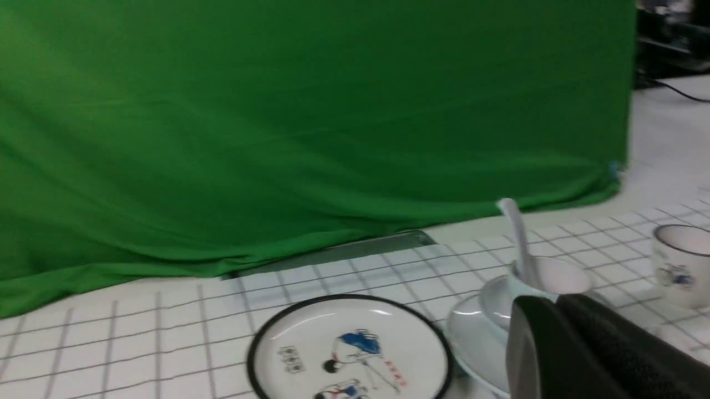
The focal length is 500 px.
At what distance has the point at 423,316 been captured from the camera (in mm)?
508

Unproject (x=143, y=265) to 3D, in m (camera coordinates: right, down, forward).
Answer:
(-0.258, 0.073, 0.610)

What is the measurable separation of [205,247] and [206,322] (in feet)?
0.43

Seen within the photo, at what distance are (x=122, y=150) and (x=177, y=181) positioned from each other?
2.73 inches

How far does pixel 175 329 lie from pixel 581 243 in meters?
0.54

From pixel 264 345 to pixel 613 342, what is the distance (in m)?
0.42

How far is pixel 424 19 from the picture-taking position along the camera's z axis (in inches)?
25.71

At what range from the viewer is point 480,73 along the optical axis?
70.6 cm

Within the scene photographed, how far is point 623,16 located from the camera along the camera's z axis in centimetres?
75.8

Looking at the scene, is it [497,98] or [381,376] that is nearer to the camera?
[381,376]

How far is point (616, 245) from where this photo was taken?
0.70 meters

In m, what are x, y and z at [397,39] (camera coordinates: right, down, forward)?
(0.054, -0.215, 0.650)

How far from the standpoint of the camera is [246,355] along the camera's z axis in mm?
485

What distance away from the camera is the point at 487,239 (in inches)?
27.85

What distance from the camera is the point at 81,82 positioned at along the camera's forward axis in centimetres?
54.6

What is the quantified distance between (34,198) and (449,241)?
512 mm

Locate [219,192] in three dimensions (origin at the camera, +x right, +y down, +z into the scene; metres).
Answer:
(-0.171, -0.017, 0.626)

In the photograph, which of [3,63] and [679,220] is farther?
[679,220]

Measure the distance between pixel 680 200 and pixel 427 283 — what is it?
20.63 inches

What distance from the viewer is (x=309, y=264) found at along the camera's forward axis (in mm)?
639

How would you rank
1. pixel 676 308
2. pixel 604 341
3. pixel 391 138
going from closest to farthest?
pixel 604 341 < pixel 676 308 < pixel 391 138

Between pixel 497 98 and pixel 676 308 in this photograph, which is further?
pixel 497 98

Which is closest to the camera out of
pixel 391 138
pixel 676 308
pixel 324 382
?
pixel 324 382
